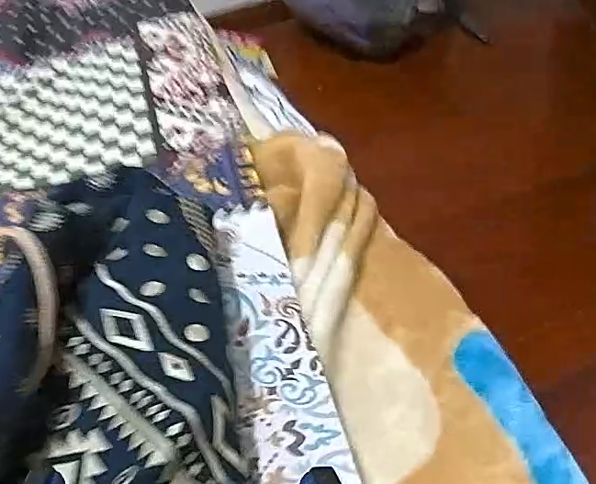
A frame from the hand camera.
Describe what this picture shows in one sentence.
A slightly blurry view of several patterned fabrics, including a navy one with white geometric shapes and a soft tan one with cream and blue patches, beside a shiny reddish-brown surface.
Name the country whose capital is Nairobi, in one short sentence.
Nairobi is the capital of Kenya.
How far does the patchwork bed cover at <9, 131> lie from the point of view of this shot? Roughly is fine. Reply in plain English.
The camera is 0.46m from the patchwork bed cover at <9, 131>.
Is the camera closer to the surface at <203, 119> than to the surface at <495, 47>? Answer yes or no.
Yes
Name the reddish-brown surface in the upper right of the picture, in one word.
Floor
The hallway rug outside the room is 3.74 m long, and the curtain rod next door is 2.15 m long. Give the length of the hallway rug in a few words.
3.74 m
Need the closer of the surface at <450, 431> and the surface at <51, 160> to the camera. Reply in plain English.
The surface at <450, 431> sits closer.
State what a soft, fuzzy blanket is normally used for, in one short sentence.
It is used to keep a person warm.
